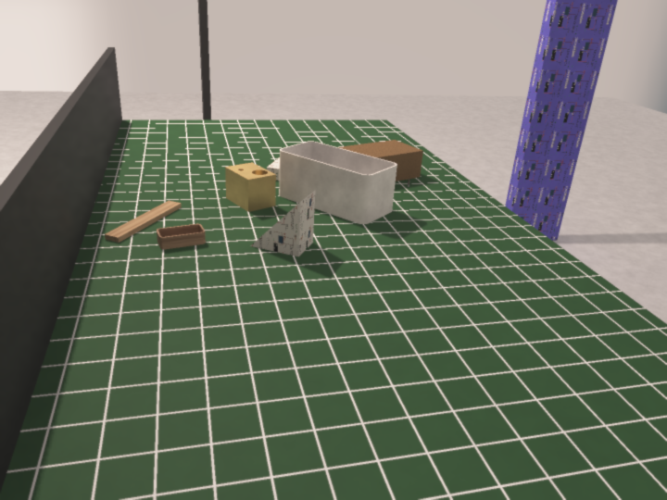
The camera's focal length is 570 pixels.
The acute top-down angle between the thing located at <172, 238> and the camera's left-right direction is 26 degrees.
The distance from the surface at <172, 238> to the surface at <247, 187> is 0.23 m.
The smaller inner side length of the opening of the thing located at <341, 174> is 0.12 m.
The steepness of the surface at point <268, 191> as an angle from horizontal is 90 degrees.
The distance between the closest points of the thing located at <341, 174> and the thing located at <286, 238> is 0.14 m.
